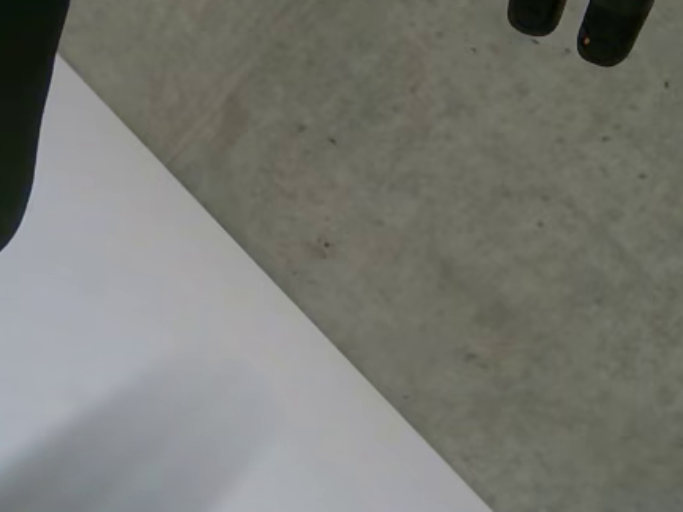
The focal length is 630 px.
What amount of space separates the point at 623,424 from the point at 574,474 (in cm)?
7.9

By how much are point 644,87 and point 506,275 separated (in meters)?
0.234

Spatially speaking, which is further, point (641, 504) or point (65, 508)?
point (641, 504)

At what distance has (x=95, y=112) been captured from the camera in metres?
0.716

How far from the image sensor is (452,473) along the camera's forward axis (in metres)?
0.716

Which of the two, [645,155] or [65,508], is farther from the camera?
[645,155]

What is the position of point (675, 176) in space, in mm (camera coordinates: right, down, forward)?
(330, -79, 606)

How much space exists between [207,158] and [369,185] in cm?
19.8

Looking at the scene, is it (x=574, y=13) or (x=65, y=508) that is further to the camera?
(x=574, y=13)

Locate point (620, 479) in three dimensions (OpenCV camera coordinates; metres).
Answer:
(0.298, 0.238, 0.682)

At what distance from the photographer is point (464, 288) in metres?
0.686

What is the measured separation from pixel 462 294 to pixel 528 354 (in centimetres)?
9.5

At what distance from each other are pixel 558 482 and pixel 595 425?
7.8 cm

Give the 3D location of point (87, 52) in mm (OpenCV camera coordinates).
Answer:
(-313, -251, 749)

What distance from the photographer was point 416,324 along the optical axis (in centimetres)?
70.8

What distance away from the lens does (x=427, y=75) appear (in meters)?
0.650

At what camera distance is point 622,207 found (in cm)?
62.6

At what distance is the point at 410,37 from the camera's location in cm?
64.7

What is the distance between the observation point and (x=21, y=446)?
14.02 inches

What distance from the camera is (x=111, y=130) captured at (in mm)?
715

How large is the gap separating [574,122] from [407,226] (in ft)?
0.673
